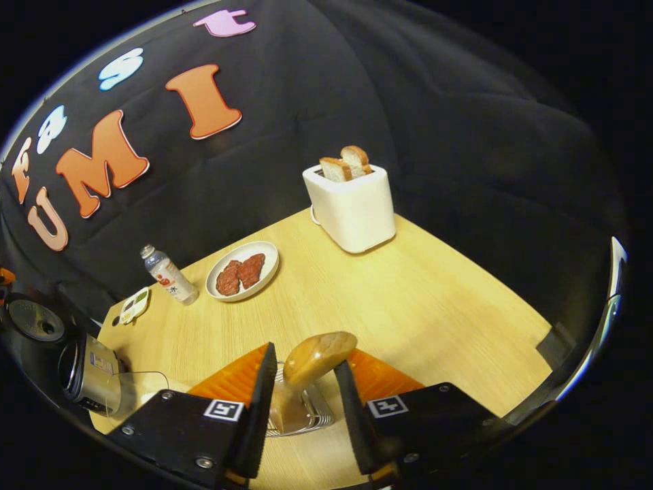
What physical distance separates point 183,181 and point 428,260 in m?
0.704

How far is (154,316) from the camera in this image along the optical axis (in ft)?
1.490

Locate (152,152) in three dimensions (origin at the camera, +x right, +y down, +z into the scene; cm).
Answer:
(-52.5, -33.8, 45.1)

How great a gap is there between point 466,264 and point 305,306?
0.298 meters

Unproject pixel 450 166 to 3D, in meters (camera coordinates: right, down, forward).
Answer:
(0.381, -0.264, 0.538)

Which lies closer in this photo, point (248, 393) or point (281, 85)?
point (248, 393)

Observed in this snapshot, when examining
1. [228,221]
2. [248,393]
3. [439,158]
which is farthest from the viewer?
[228,221]

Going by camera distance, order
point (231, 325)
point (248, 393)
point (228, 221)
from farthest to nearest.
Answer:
point (228, 221) > point (231, 325) > point (248, 393)

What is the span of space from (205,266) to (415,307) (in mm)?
602

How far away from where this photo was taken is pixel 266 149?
23.97 inches

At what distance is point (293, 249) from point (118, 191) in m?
0.644

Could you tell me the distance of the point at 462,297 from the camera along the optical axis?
276 mm

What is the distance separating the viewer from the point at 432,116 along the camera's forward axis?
46.9 centimetres

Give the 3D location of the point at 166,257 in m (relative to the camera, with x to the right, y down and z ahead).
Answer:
(-0.381, 0.033, 0.421)

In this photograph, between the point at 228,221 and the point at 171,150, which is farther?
the point at 228,221

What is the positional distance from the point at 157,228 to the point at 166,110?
0.460 meters

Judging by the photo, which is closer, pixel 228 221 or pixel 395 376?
pixel 395 376

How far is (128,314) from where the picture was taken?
0.468 m

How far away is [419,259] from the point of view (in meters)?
0.377

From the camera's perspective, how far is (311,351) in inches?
4.21

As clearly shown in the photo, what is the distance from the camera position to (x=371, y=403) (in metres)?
0.064

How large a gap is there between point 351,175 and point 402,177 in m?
0.489

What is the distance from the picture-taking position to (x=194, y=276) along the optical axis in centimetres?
57.5
